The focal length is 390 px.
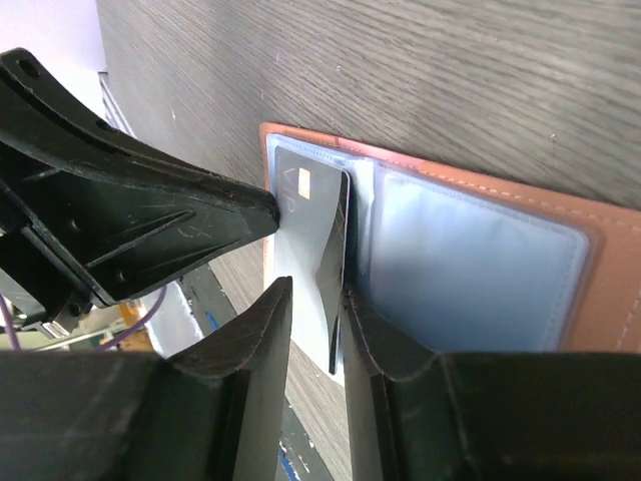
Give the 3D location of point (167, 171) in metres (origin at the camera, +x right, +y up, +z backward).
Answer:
(-0.063, 0.028, -0.160)

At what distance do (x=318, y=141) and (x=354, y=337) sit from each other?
3.24 inches

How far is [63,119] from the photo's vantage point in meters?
0.150

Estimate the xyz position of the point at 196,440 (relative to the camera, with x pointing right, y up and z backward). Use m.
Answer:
(-0.017, -0.027, -0.052)

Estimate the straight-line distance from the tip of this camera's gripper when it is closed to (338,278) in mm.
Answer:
10

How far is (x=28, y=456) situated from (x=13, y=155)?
0.481 ft

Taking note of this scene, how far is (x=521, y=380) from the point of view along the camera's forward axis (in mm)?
33

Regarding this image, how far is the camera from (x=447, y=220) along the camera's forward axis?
10.4cm

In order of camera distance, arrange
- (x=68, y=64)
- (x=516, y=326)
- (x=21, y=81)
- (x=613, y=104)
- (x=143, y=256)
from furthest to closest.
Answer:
1. (x=68, y=64)
2. (x=143, y=256)
3. (x=21, y=81)
4. (x=516, y=326)
5. (x=613, y=104)

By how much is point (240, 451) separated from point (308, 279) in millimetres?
105

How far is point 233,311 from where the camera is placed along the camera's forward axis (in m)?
0.304

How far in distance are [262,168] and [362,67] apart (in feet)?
0.295

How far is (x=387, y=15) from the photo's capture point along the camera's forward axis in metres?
0.111

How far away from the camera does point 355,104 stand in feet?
0.429

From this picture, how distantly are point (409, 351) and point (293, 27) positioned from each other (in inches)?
5.06

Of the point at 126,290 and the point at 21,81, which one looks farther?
the point at 126,290

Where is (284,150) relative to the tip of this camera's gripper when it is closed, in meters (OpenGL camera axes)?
(-0.013, 0.056, -0.019)

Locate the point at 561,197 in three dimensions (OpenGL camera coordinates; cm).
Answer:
(5.0, 0.9, -8.1)

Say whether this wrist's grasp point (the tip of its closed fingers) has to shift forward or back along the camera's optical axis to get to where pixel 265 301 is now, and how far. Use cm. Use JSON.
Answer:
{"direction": "back", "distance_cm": 3.2}

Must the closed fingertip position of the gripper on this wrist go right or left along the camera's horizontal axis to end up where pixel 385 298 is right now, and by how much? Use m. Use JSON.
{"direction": "right", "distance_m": 0.024}

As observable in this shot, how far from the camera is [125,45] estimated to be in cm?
40.6

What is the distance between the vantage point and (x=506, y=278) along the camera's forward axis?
94 mm

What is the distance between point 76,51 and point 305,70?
57.9 centimetres

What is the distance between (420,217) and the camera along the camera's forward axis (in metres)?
0.112

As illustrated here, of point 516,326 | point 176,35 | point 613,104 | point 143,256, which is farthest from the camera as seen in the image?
point 176,35

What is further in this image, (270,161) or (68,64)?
(68,64)

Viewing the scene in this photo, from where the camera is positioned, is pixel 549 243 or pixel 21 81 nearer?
pixel 549 243
